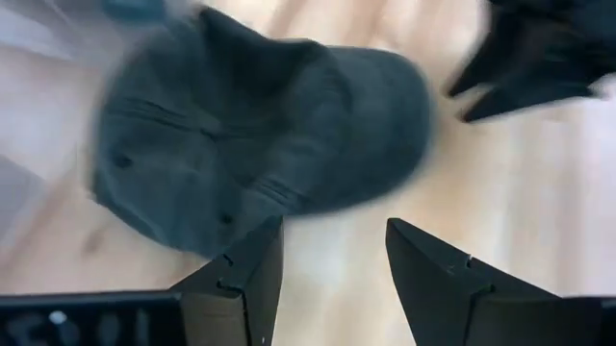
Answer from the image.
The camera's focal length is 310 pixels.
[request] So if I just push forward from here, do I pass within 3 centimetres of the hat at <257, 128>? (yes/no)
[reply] no
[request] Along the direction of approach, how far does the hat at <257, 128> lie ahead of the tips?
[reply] 0.173 metres
